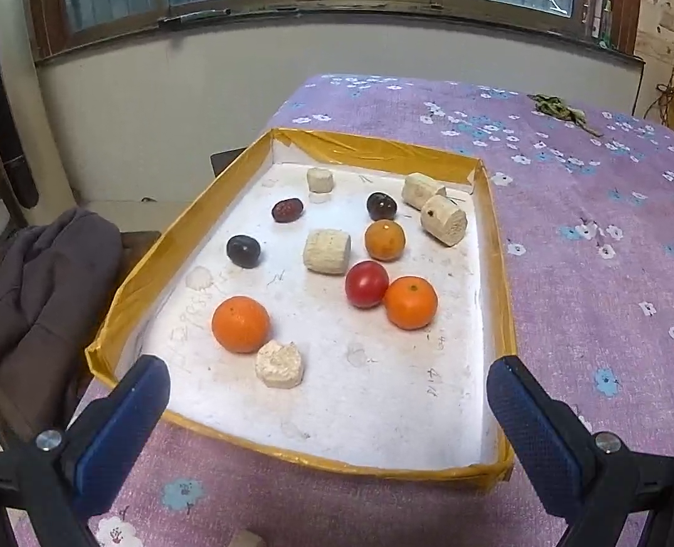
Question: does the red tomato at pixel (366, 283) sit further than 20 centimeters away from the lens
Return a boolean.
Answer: True

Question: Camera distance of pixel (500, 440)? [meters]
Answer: 0.17

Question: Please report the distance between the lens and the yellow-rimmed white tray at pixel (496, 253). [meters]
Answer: 0.26

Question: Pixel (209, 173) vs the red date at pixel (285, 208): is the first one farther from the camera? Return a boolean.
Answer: True

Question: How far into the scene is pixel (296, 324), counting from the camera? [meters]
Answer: 0.25

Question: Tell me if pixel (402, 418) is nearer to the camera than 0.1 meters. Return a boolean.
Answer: False

